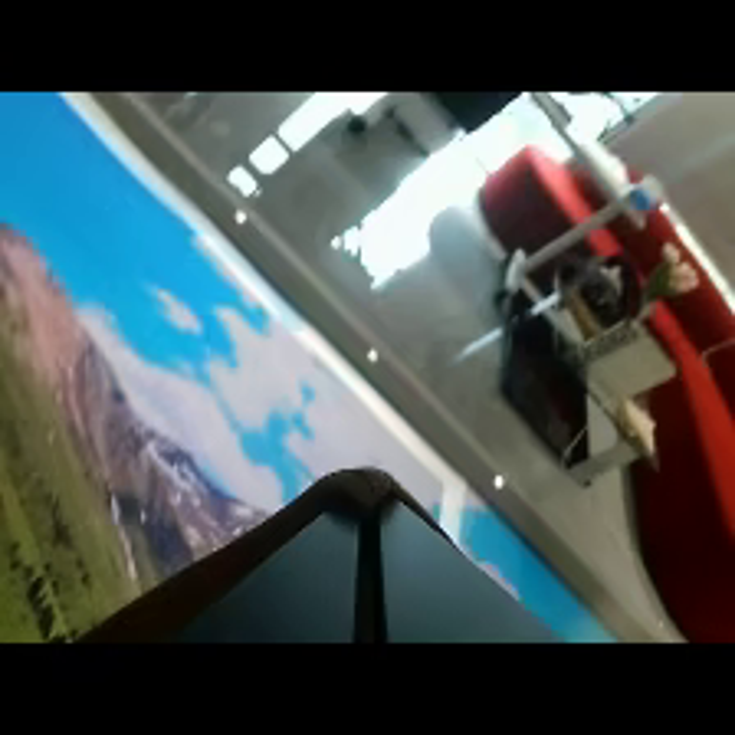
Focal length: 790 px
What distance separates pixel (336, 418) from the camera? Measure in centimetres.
roughly 89.1 cm

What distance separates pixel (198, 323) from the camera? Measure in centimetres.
roughly 79.1 cm

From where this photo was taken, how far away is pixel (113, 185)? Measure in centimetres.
roughly 81.3 cm

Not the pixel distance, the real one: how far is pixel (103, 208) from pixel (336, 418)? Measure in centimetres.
roughly 33.3 cm

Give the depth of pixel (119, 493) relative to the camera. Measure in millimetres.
roughly 589 mm

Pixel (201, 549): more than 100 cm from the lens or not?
no

